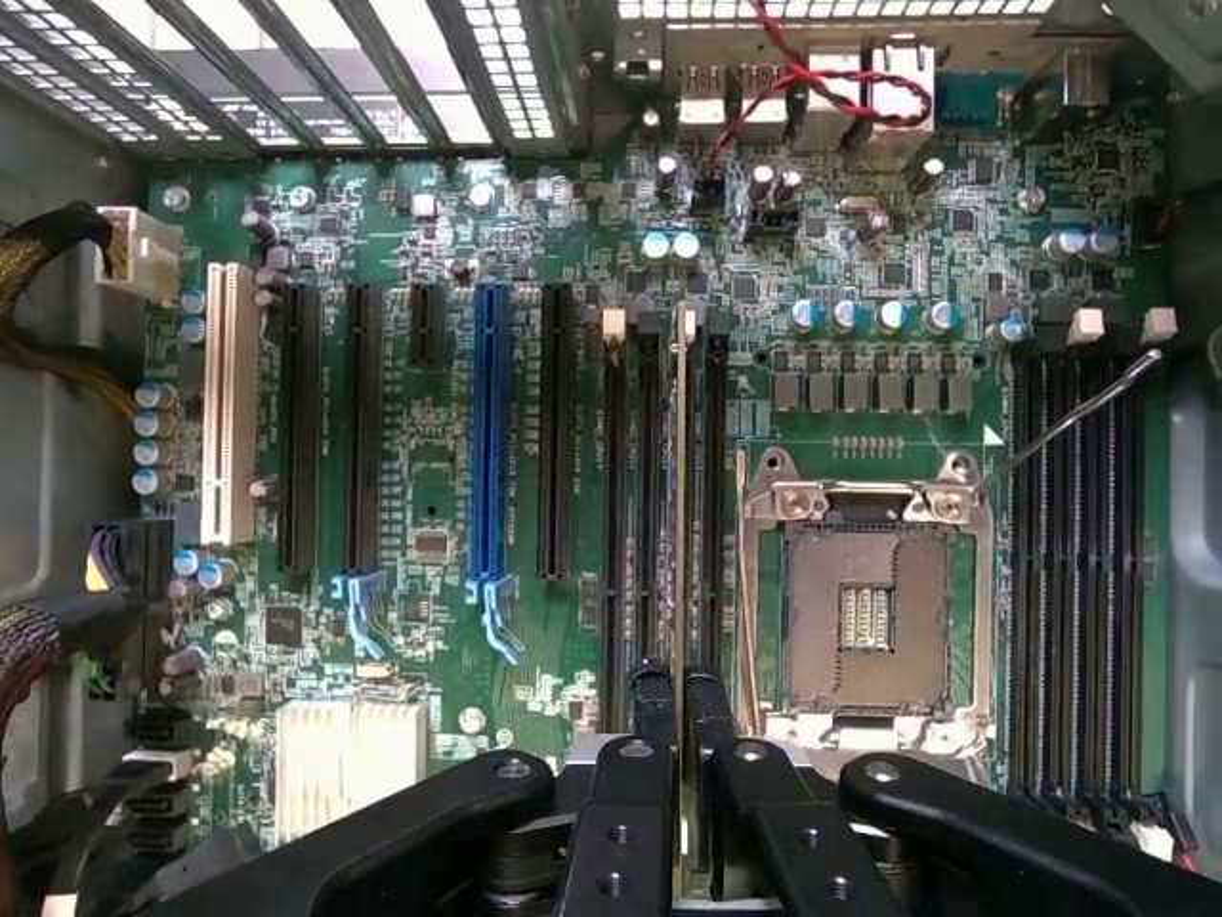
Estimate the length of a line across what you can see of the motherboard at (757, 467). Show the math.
Real size ≈ 31.6 cm
Edges: (148, 509), (1160, 440)
Size in pixels = √((1160 - 148)² + (509 - 440)²) = 1014 px
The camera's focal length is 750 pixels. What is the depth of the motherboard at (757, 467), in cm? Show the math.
Depth = focal length × real size / size in pixels = 750 × 31.6 / 1014 = 23.4 cm
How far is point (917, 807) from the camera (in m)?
0.093
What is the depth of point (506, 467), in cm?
23.5
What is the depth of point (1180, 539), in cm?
22.1
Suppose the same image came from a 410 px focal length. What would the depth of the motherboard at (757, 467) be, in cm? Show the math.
Depth = focal length × real size / size in pixels = 410 × 31.6 / 1014 = 12.8 cm
